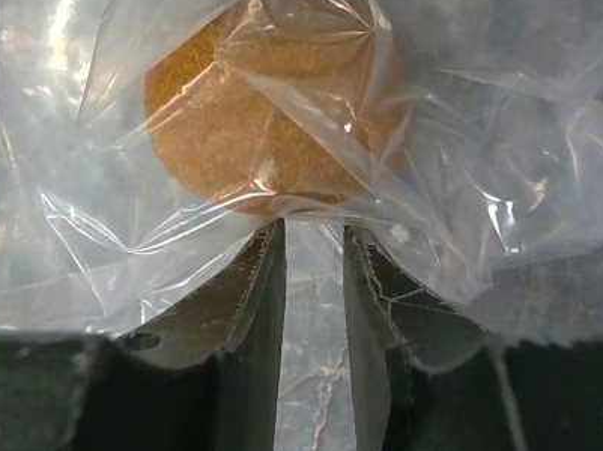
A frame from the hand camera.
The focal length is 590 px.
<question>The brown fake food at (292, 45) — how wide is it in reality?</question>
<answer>About 6.9cm</answer>
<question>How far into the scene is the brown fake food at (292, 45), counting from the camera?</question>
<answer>About 15.3cm</answer>
